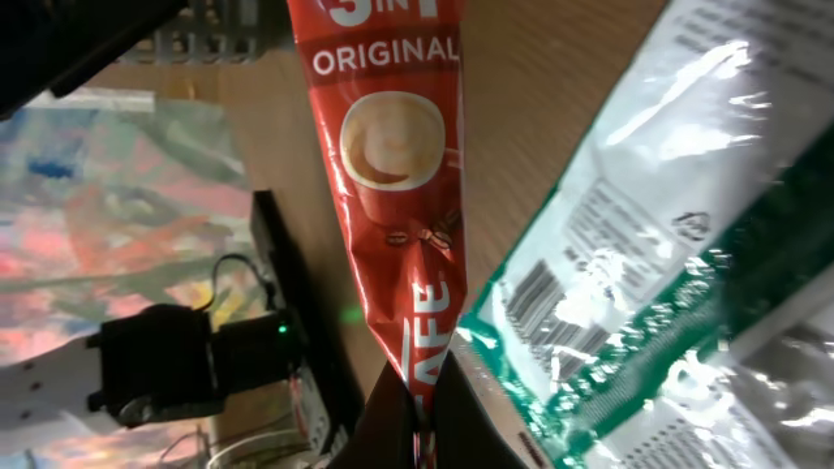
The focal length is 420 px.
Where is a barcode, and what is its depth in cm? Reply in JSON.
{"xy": [557, 339], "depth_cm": 15.1}
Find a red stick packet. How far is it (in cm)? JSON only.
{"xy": [412, 267], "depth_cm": 7.1}
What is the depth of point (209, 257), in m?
1.03
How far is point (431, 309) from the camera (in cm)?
7.2
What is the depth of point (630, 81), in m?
0.12
